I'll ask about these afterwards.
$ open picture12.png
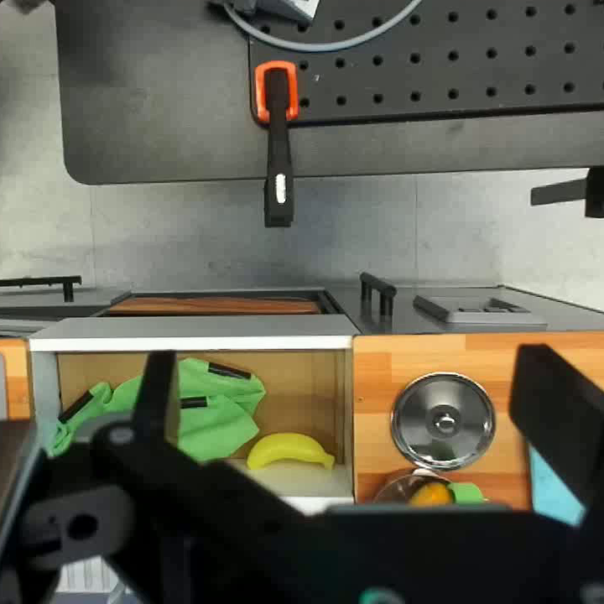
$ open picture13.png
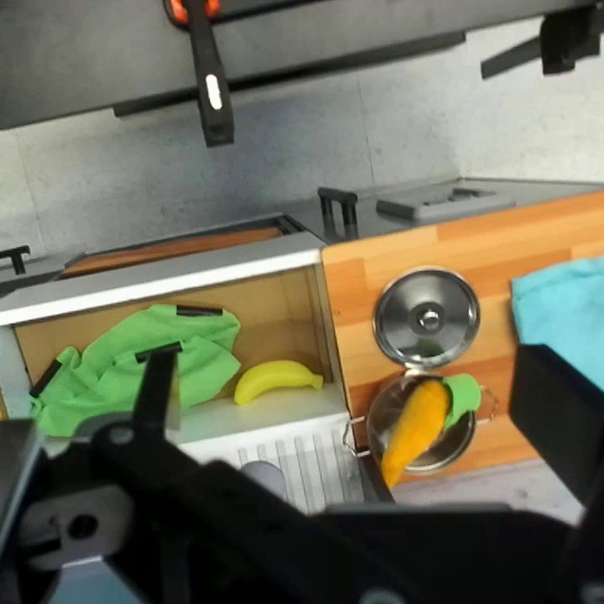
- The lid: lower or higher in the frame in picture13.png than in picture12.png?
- higher
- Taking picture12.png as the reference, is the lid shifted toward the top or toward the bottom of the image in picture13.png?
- toward the top
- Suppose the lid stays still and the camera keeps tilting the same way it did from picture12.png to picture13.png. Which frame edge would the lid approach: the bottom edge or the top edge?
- the top edge
